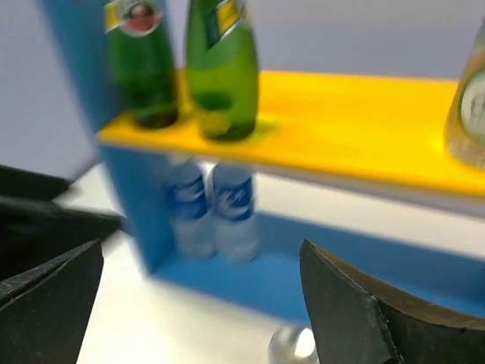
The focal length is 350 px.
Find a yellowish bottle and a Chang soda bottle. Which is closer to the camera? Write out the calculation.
Yellowish bottle: pixel (464, 133), depth ≈ 26.2 cm
Chang soda bottle: pixel (143, 66), depth ≈ 33.5 cm
Depths: 26.2 < 33.5
Answer: yellowish bottle
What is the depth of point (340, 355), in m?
0.100
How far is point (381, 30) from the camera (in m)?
0.484
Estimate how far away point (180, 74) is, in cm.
39.3
